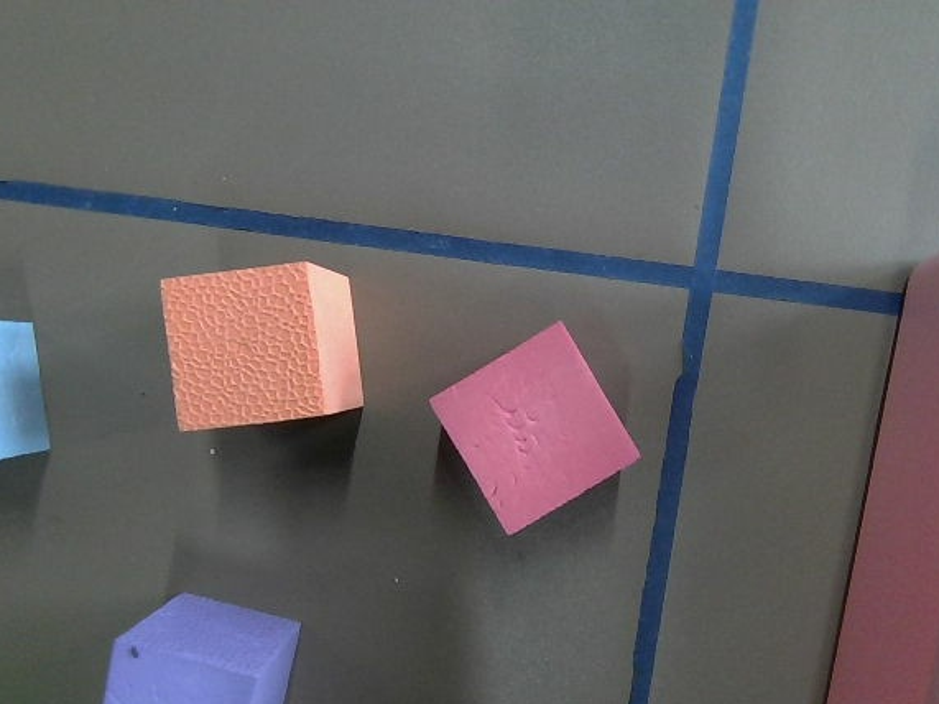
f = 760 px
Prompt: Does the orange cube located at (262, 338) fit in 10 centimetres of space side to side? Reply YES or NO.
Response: YES.

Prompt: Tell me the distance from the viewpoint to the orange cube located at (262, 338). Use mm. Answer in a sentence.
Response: In camera coordinates, the orange cube located at (262, 338) has a depth of 295 millimetres.

